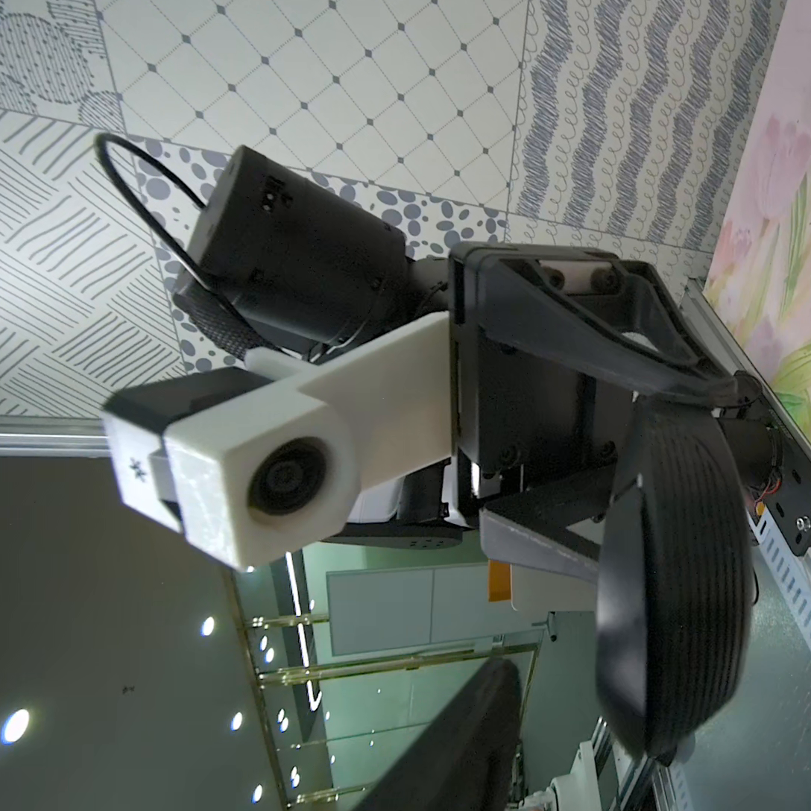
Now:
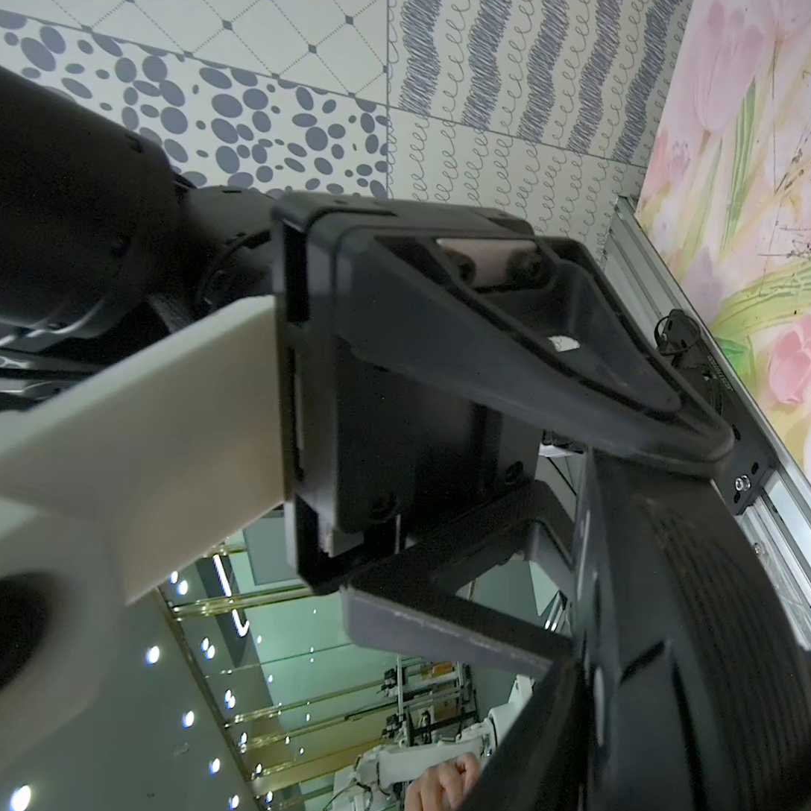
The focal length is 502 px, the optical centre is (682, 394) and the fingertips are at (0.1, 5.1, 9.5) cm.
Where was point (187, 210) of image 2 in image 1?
[411, 271]
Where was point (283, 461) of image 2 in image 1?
[451, 423]
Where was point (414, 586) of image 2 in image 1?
[525, 513]
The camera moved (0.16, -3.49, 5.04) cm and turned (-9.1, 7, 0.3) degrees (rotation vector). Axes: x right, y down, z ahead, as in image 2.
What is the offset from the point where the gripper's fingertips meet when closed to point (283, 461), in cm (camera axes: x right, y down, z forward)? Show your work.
Match in image 1: (451, 423)
Lens distortion: small
Corrected for the turn = (451, 423) rotated by (9.1, -7, -0.3) degrees = (371, 344)
Shift in y = 344 - 461 = -117 px
Pixels from centre = 344 - 394 = -50 px
Depth = (focal length * move down - pixels from centre * move ahead) / shift = (502 * (-3.49) - (-50) * 5.04) / (-117) = (-1751.98 - (-252)) / (-117) = -1499.98 / (-117) = 12.8 cm
Right of the camera = (x - centre x) * depth / focal length = (283 - 682) * 12.8 / 502 = -10.2 cm
Down from the camera = (y - centre y) * depth / focal length = (461 - 394) * 12.8 / 502 = 1.7 cm
From the fingertips = (right, down, depth) - fingertips = (-10.2, 1.7, 12.8) - (0.1, 5.1, 9.5) = (-10.3, -3.4, 3.3) cm
Between the fingers? no
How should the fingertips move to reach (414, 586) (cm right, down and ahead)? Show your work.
Match in image 1: (525, 513)
Lens distortion: small
Corrected for the turn = (525, 513) rotated by (9.1, -7, -0.3) degrees = (460, 436)
Shift in y = 436 - 586 = -150 px
Pixels from centre = 436 - 394 = 42 px
Depth = (focal length * move down - pixels from centre * move ahead) / shift = (502 * (-3.49) - 42 * 5.04) / (-150) = (-1751.98 - 211.68) / (-150) = -1963.66 / (-150) = 13.1 cm
Right of the camera: about -7.0 cm
Down from the camera: about 4.7 cm
From the fingertips = (right, down, depth) - fingertips = (-7.0, 4.7, 13.1) - (0.1, 5.1, 9.5) = (-7.1, -0.4, 3.6) cm
Between the fingers? no
